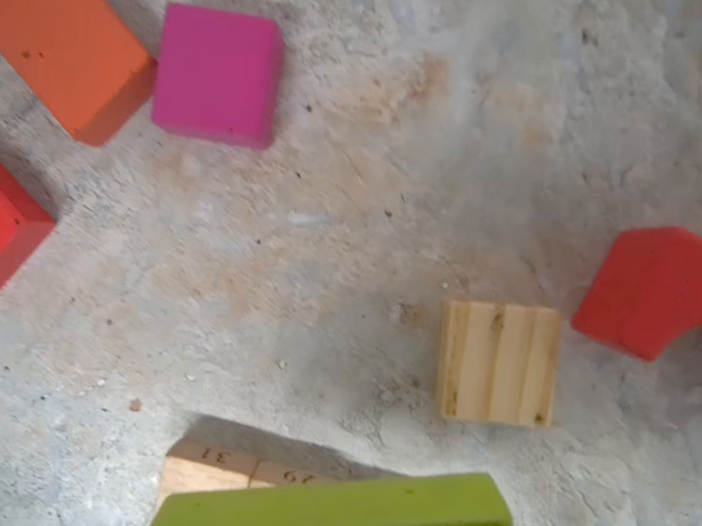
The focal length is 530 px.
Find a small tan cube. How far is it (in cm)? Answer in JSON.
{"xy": [498, 346], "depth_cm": 14.0}
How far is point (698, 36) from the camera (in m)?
0.15
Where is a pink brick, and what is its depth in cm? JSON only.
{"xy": [221, 49], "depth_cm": 13.8}
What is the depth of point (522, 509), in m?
0.16
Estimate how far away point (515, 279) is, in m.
0.15
